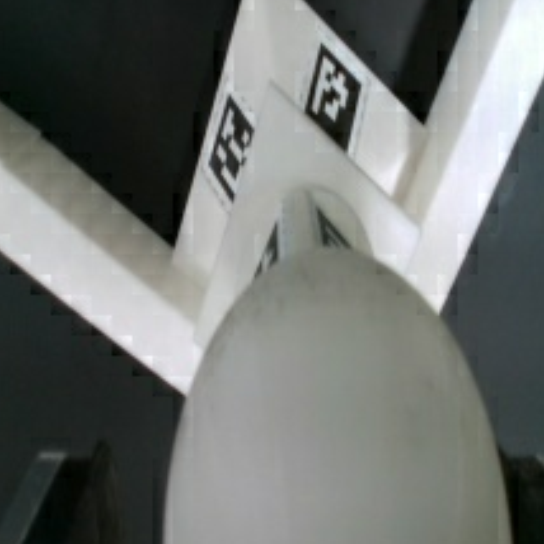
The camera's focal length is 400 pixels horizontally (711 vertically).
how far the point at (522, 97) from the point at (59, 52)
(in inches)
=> 7.6
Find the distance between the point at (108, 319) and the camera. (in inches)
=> 6.9
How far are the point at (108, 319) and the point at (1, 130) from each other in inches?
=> 2.5
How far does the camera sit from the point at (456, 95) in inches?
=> 6.6
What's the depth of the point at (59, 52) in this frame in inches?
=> 7.1
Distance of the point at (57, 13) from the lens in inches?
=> 6.9
